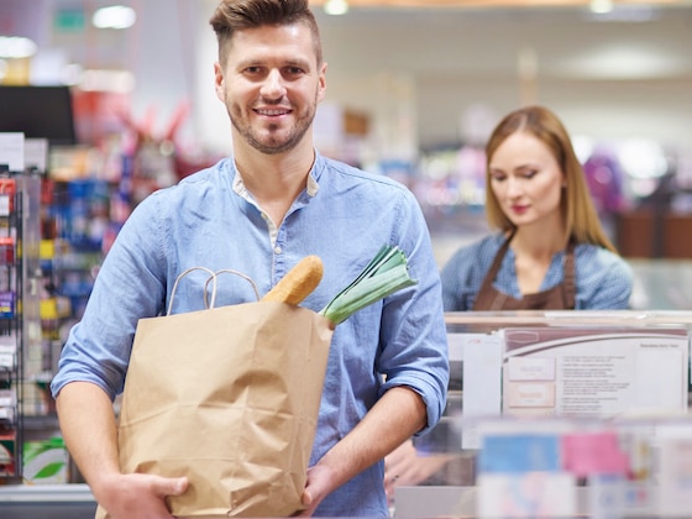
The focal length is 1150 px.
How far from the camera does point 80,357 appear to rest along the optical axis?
2.02 metres

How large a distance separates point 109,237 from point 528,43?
32.5ft

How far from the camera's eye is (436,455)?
8.51 feet

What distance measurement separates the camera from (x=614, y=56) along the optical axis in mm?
14480

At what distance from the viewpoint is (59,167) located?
6228 mm

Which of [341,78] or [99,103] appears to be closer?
[99,103]

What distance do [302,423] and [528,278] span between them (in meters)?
1.72

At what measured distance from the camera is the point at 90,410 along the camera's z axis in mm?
1948

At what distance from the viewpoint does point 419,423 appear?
2.03 m

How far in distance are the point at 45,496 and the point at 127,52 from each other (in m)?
8.47

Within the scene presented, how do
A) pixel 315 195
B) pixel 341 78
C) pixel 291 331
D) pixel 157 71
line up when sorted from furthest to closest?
1. pixel 341 78
2. pixel 157 71
3. pixel 315 195
4. pixel 291 331

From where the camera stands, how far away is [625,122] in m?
15.8

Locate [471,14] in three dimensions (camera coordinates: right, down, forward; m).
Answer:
(0.85, -1.66, 7.81)

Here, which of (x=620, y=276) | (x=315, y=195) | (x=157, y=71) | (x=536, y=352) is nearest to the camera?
(x=315, y=195)

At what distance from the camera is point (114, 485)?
1.82 metres

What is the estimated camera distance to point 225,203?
2.14m

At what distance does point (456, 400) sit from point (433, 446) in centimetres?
12

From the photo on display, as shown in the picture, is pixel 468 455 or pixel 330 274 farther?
pixel 468 455

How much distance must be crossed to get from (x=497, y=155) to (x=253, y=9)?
1620 mm

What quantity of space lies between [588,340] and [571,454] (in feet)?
4.39

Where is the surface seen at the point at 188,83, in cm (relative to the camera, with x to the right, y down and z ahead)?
(-139, -155, 1020)

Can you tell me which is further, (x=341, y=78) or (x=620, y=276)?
(x=341, y=78)

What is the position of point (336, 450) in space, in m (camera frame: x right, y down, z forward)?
(-0.02, 0.32, 1.94)
